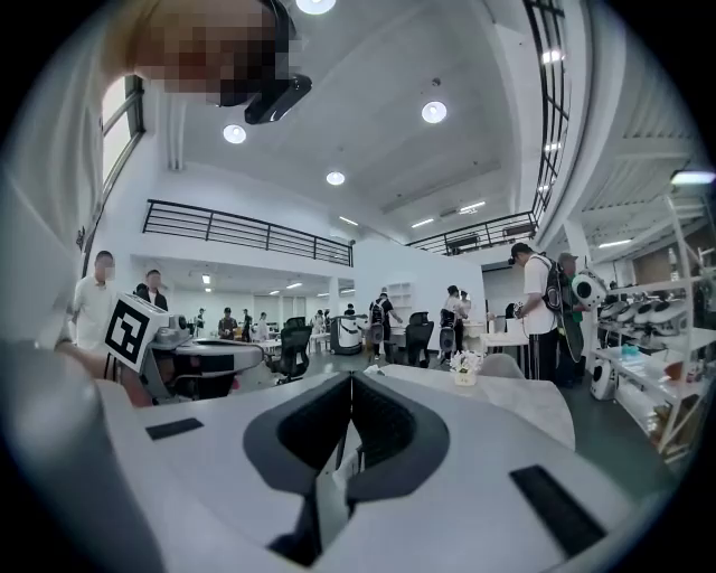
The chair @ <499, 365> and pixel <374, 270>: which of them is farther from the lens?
Pixel <374, 270>.
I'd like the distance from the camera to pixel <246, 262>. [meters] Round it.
3.62 meters.
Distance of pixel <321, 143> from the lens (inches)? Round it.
155 inches.
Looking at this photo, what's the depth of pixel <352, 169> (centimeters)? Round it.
504 centimeters.
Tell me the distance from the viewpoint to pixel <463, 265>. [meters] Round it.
3.57 meters.
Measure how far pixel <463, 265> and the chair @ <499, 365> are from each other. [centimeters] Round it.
314 centimeters.
